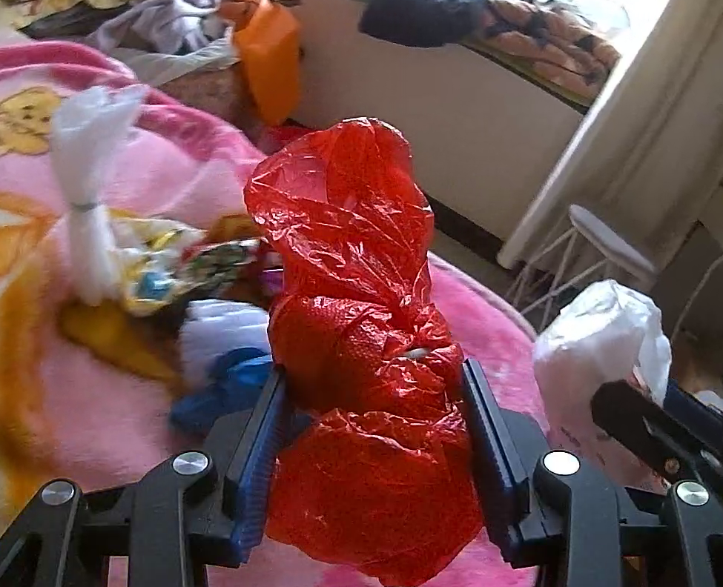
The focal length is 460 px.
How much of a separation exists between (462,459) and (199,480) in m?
0.064

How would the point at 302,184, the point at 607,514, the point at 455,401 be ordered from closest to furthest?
the point at 607,514
the point at 455,401
the point at 302,184

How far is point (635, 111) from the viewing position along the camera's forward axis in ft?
3.588

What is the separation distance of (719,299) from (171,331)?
1674 millimetres

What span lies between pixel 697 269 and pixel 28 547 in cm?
170.2

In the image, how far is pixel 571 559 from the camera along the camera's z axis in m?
0.055

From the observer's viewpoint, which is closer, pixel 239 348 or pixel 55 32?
pixel 239 348

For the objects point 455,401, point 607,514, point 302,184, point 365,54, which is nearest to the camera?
point 607,514

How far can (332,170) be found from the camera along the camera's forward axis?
0.155m

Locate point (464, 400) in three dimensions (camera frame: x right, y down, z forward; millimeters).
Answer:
(26, 28, 113)

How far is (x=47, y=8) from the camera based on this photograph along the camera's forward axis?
1.012 metres

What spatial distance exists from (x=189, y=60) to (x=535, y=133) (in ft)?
3.739

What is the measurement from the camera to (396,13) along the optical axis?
1.337 meters

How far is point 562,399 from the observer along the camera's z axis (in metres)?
0.157

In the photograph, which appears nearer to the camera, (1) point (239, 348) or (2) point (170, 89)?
(1) point (239, 348)

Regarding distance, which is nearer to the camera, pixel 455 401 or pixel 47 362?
pixel 455 401

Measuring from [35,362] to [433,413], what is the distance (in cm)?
22.1

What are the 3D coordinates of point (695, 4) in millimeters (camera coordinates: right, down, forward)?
(971, -822, 851)

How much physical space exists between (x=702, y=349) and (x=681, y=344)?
93mm

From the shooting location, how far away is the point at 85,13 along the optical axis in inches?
44.21

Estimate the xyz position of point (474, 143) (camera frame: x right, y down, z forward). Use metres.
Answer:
(0.393, -0.521, 1.498)

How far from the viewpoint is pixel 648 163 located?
1.194 meters

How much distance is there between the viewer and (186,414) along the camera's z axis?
21.4 centimetres
